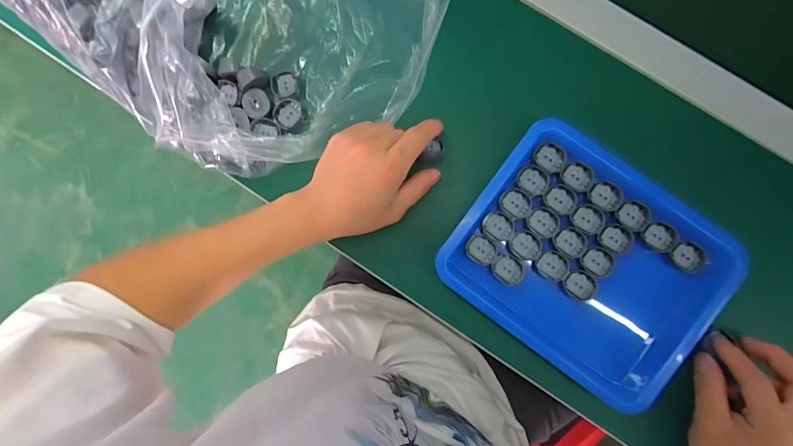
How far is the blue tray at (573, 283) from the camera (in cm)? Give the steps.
Edges: (484, 187), (698, 343)
Physical size ≈ 23.0 cm
Size in pixels = √((698 - 484)² + (343 - 187)²) = 265 px
Focal length ≈ 410 px
Depth = focal length × physical size / size in pixels = 410 × 23.0 / 265 = 35.6 cm
